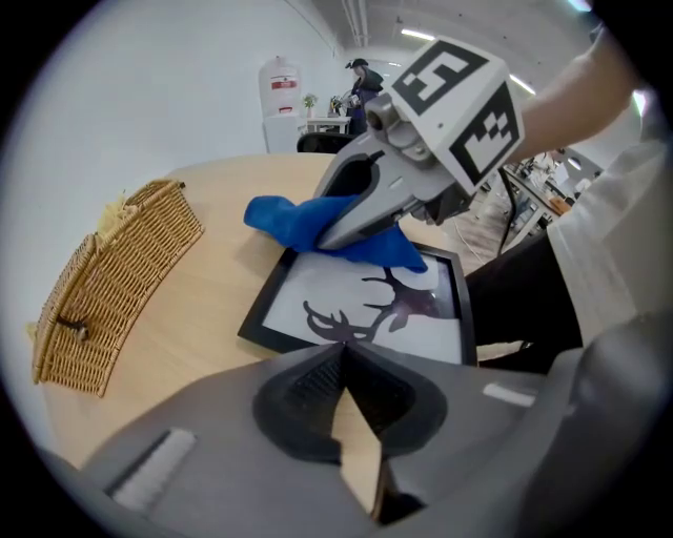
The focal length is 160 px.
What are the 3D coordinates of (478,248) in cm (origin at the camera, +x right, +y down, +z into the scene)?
(151.8, -21.5, 138.8)

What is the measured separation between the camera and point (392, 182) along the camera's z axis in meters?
0.11

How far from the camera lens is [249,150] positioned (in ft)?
2.98

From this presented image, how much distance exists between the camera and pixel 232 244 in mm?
187

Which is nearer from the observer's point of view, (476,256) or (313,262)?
(313,262)

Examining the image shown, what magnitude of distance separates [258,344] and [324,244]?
4.14 inches

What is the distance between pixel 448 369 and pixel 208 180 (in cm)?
56.0

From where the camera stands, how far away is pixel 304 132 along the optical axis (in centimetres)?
110.7

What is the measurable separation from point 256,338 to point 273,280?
0.190ft

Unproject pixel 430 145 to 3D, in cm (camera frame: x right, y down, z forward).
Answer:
(5.0, -6.8, 6.7)

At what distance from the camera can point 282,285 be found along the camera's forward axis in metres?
0.15

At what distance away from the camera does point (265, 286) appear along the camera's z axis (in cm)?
14.3

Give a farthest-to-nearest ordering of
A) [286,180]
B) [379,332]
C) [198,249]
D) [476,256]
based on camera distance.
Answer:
[476,256] > [286,180] > [198,249] > [379,332]

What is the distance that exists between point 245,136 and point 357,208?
130.5 centimetres

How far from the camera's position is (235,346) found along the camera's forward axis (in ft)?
0.38

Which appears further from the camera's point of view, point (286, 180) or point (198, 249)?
point (286, 180)

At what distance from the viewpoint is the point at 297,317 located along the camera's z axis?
5.11 inches

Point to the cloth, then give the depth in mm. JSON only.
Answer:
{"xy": [290, 221], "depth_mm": 135}
